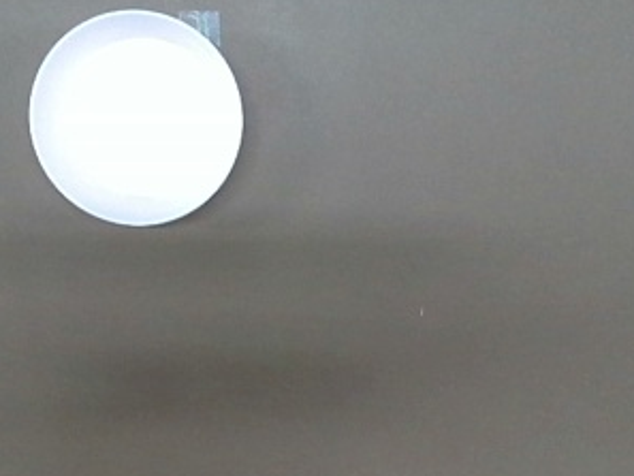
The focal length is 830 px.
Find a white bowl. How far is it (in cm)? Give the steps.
Pixel: (137, 114)
Endpoints: (136, 11), (136, 225)
Apparent size = 225 - 11 = 214 px
Physical size ≈ 12.1 cm
Depth = focal length * physical size / apparent size = 830 * 12.1 / 214 = 46.9 cm
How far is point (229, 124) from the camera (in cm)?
47.6
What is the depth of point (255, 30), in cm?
49.7
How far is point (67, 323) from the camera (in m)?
0.530
